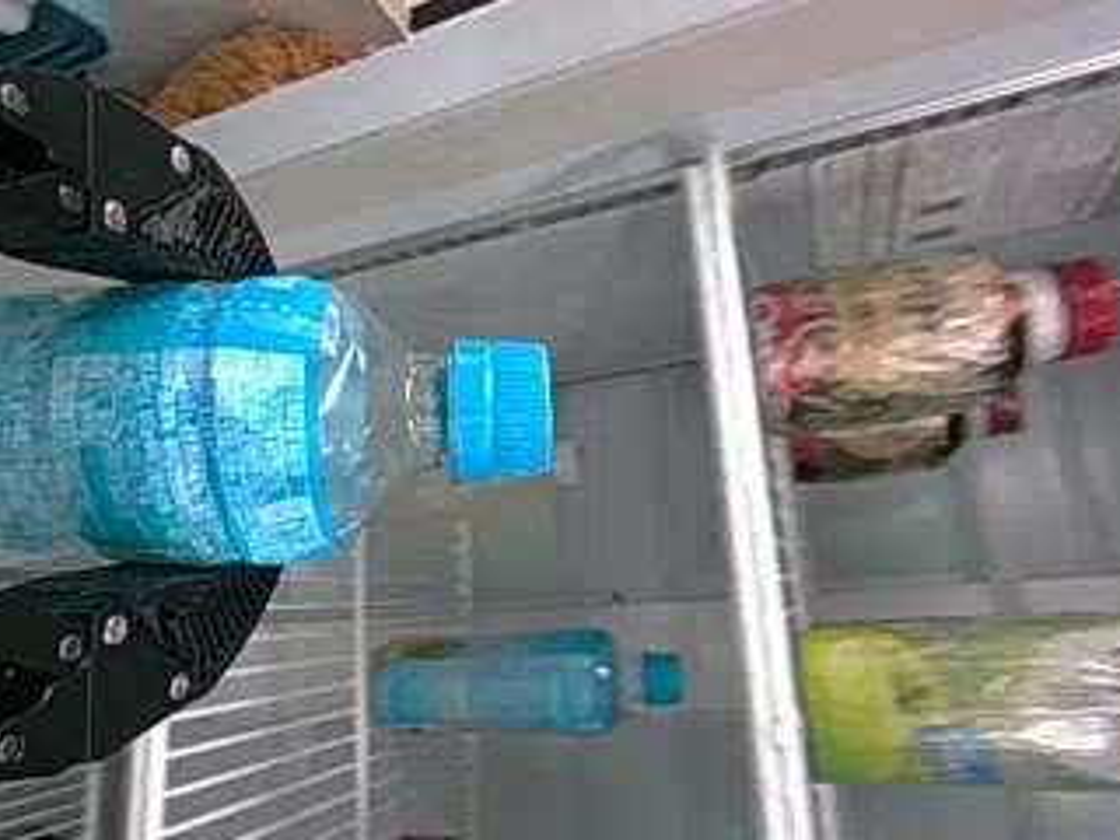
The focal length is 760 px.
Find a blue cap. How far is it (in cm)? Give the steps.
Pixel: (502, 414)
Edges: (498, 341), (498, 477)
Size in the image = 477 - 341 = 136 px
Actual size ≈ 3.1 cm
Depth = focal length * actual size / size in the image = 760 * 3.1 / 136 = 17.3 cm
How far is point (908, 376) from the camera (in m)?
0.285
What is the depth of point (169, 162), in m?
0.145
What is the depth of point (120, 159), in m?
0.132
